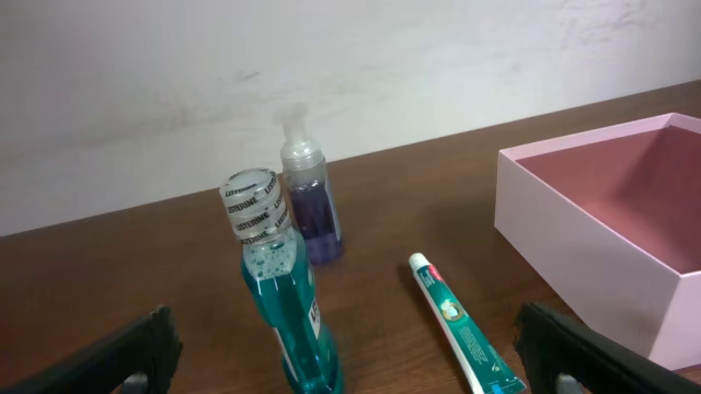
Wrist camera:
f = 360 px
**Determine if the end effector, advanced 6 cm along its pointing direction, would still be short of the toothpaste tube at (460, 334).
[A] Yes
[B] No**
A

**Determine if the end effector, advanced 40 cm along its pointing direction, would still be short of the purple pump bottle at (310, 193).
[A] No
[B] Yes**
A

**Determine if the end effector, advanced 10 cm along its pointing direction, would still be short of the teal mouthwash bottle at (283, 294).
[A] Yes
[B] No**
B

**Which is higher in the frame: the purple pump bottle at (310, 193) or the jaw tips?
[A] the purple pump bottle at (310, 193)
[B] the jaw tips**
A

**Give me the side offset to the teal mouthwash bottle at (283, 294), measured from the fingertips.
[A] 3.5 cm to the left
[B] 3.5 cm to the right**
A

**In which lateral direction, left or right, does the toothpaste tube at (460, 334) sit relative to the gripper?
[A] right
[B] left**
A

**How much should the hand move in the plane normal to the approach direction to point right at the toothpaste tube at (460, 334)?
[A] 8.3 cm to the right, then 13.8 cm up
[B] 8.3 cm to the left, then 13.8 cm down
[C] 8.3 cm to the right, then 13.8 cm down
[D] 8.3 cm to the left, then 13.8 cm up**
C

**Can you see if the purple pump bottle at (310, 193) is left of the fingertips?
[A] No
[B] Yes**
B

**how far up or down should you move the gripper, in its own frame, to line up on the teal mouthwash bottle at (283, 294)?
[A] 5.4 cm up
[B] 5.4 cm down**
B

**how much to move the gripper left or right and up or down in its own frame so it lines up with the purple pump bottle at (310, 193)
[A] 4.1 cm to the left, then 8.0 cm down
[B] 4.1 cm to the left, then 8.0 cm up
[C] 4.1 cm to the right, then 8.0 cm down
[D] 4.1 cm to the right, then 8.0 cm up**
A

